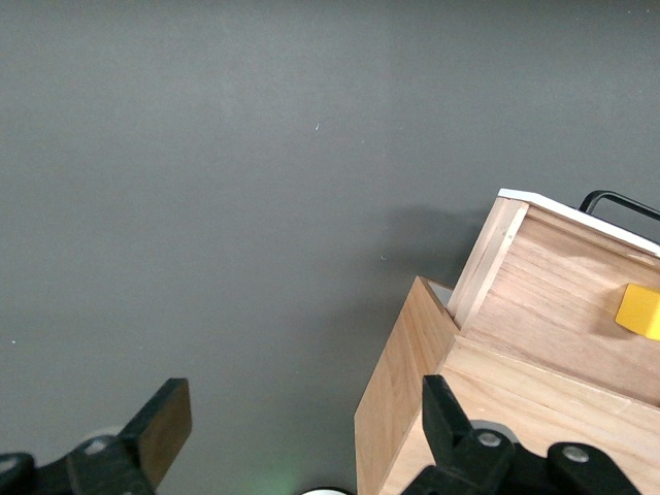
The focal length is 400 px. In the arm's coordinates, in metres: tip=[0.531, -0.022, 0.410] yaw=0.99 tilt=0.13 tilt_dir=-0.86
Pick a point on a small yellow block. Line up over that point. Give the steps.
Small yellow block: at (637, 315)
Going straight down, the gripper lands at: (336, 233)
Error right in the image: about 0.327 m
Error up in the image: about -0.066 m
Image right, in the arm's axes = (cos(yaw), sin(yaw)) = (cos(0.99), sin(0.99)) = (0.549, 0.836)
Image up, in the arm's axes = (-sin(yaw), cos(yaw)) = (-0.836, 0.549)
Move = error right * image right + error up * image up = 0.327 * (0.549, 0.836) + (-0.066) * (-0.836, 0.549) = (0.235, 0.237) m
Goal = tip + move = (0.531, -0.022) + (0.235, 0.237) = (0.766, 0.215) m
Length of the move = sqrt(0.235^2 + 0.237^2) = 0.334 m
Lined up before the move (within 0.02 m)? 0.334 >= 0.02, so no
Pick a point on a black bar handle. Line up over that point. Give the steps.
Black bar handle: at (594, 196)
Going straight down, the gripper lands at: (336, 233)
Error right in the image: about 0.268 m
Error up in the image: about 0.061 m
Image right, in the arm's axes = (cos(yaw), sin(yaw)) = (cos(0.99), sin(0.99)) = (0.549, 0.836)
Image up, in the arm's axes = (-sin(yaw), cos(yaw)) = (-0.836, 0.549)
Move = error right * image right + error up * image up = 0.268 * (0.549, 0.836) + 0.061 * (-0.836, 0.549) = (0.096, 0.258) m
Goal = tip + move = (0.531, -0.022) + (0.096, 0.258) = (0.627, 0.236) m
Length of the move = sqrt(0.096^2 + 0.258^2) = 0.275 m
Lined up before the move (within 0.02 m)? 0.275 >= 0.02, so no
